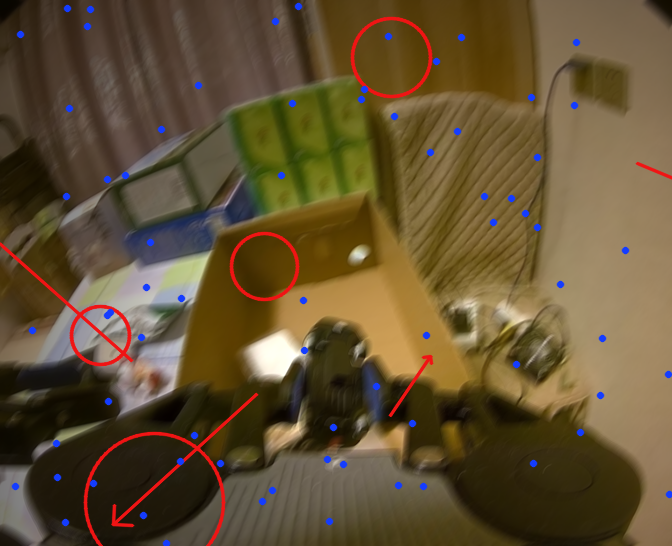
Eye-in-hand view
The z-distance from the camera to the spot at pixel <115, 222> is 61 centimetres.
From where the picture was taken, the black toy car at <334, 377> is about 13 centimetres away.
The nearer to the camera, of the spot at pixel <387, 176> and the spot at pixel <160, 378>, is the spot at pixel <160, 378>.
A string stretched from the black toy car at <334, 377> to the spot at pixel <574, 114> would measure 73 centimetres.
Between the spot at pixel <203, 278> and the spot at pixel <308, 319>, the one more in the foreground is the spot at pixel <203, 278>.
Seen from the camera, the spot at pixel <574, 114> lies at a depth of 44 centimetres.
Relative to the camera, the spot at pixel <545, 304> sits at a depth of 72 centimetres.
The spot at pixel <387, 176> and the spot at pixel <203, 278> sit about 48 centimetres from each other.
